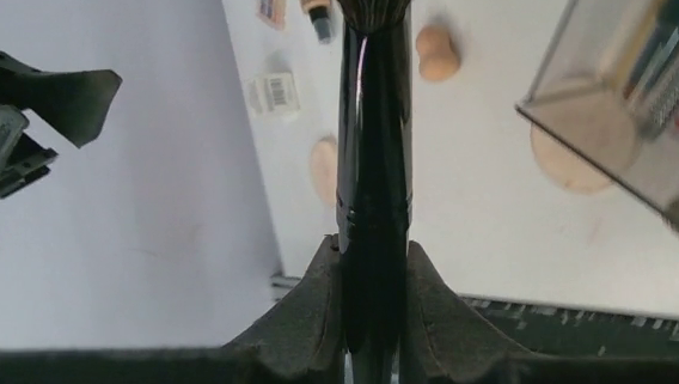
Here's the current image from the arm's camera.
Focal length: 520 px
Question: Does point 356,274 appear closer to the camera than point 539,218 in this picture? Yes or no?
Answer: Yes.

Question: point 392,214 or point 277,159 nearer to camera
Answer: Point 392,214.

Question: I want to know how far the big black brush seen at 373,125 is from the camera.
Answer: 84 mm.

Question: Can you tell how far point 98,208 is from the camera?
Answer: 845 mm.

